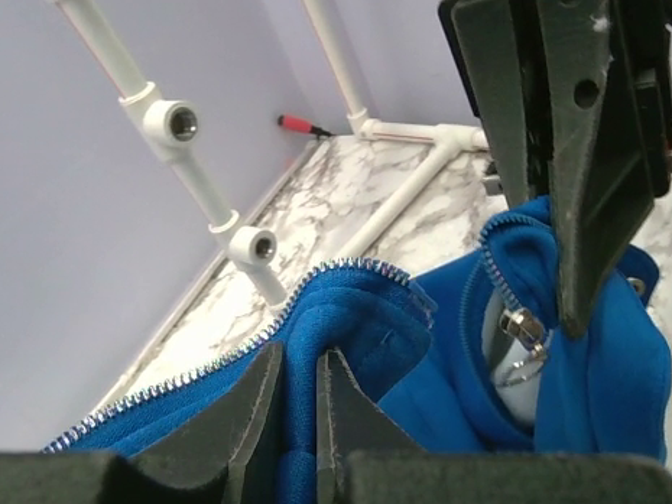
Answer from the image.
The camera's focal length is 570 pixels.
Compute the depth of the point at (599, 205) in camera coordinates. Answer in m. About 0.204 m
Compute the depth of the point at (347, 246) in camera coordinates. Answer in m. About 0.745 m
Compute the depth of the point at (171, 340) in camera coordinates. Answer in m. About 0.762 m
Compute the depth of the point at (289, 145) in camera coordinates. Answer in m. About 1.000 m
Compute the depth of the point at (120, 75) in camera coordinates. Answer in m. About 0.465 m
